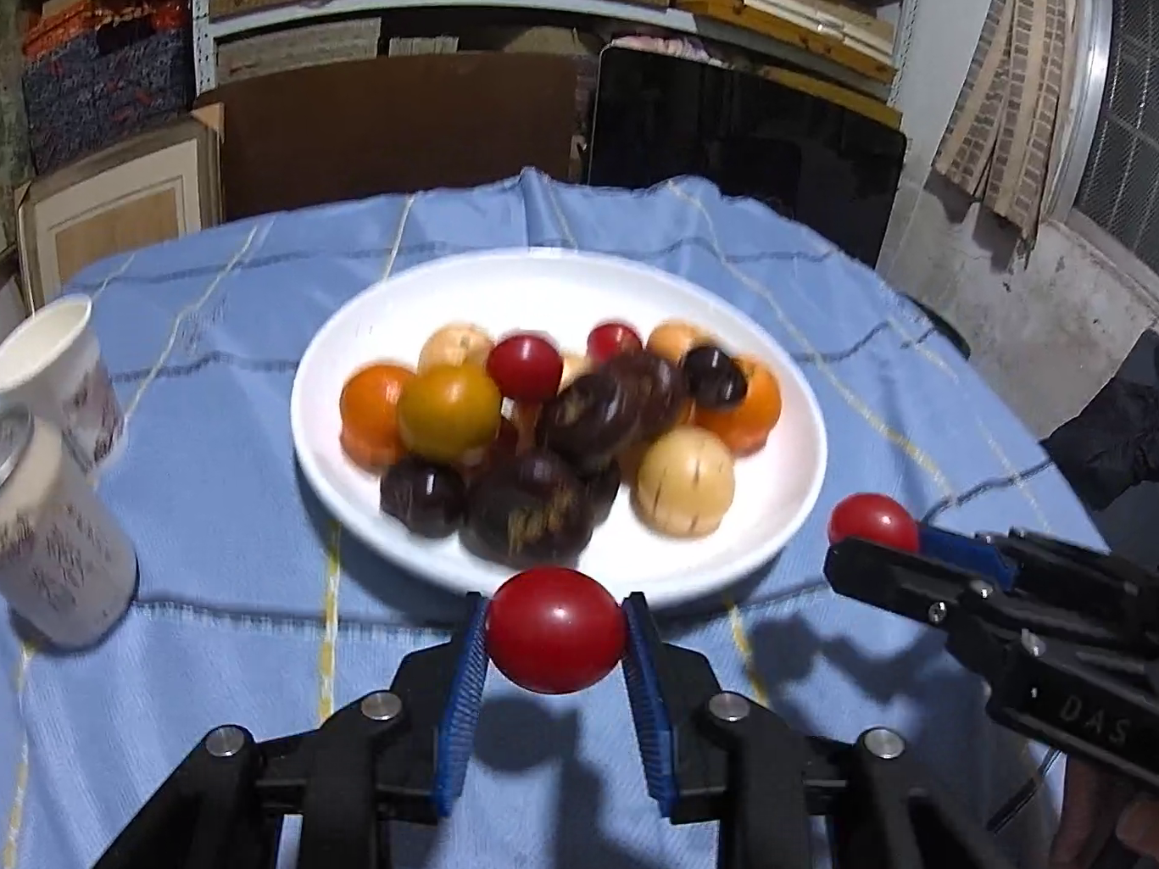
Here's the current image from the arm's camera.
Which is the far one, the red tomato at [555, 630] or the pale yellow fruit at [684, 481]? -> pale yellow fruit
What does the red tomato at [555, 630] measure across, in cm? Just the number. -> 3.0
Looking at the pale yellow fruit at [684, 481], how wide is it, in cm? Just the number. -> 4.3
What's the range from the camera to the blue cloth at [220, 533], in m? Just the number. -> 0.195
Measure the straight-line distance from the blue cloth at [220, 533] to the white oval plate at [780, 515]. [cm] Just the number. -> 23.9
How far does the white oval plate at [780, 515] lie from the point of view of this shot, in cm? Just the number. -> 19.9
